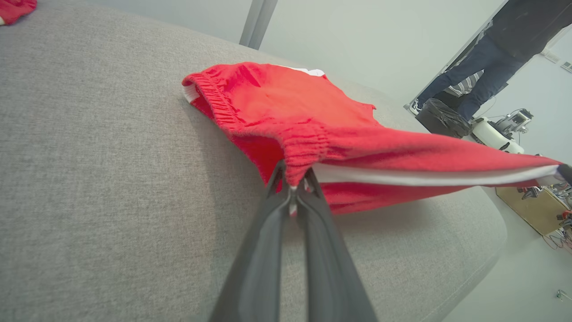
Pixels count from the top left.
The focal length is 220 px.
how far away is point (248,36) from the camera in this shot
68.7 centimetres, roughly.
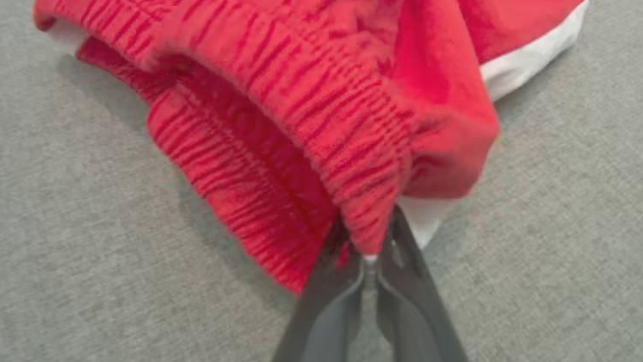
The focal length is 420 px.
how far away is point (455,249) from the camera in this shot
13.1 centimetres, roughly.
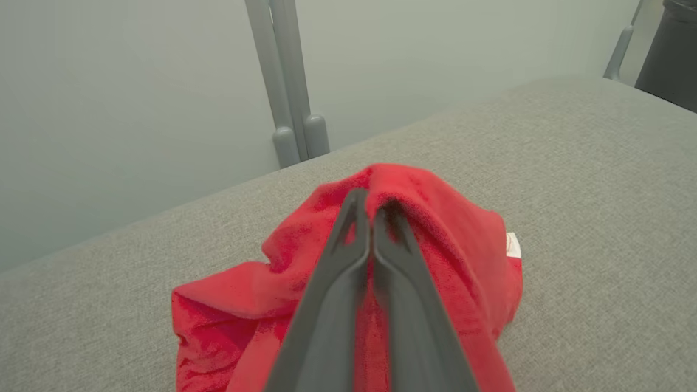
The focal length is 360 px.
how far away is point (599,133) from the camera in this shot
38.4 centimetres, roughly.
